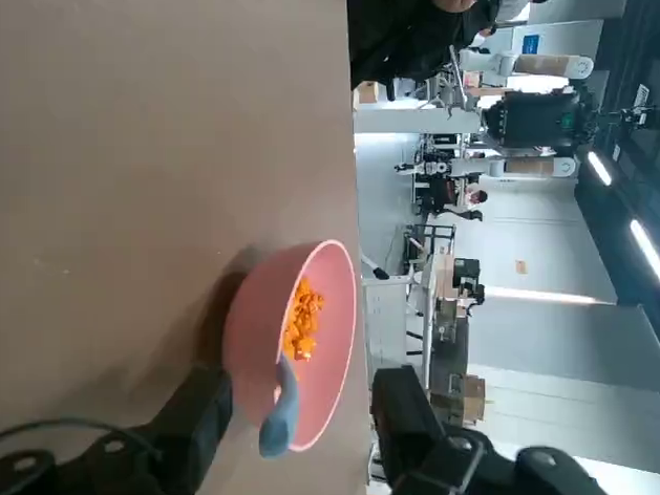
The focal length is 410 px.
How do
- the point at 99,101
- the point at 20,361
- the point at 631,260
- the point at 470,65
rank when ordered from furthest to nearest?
the point at 631,260, the point at 470,65, the point at 99,101, the point at 20,361

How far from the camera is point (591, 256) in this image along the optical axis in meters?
5.943

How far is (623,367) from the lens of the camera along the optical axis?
4739 mm

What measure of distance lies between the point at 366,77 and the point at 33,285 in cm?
105.8

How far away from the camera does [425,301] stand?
2.268 meters

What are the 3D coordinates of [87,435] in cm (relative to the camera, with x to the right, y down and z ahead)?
(-9.9, 7.7, 16.5)

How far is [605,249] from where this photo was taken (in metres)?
5.928

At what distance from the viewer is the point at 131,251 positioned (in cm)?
18.1

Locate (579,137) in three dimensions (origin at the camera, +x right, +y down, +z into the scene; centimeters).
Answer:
(107.0, -47.0, 172.4)

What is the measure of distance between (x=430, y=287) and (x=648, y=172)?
5.051m

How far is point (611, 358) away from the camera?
4852mm

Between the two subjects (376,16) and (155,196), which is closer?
(155,196)

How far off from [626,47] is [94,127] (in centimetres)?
817.3

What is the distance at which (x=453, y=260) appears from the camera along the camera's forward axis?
8.578ft

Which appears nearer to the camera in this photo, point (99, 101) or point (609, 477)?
point (99, 101)

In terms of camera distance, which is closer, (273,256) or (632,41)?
(273,256)

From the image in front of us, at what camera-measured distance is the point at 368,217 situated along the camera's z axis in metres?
4.047

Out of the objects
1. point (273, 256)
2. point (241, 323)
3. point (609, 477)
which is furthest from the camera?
point (609, 477)

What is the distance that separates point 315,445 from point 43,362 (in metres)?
0.362

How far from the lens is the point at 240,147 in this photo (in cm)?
25.9

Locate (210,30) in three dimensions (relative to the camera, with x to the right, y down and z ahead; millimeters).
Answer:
(-65, -118, 221)

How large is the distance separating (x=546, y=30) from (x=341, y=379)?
26.650 feet

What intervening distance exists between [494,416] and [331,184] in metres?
4.774
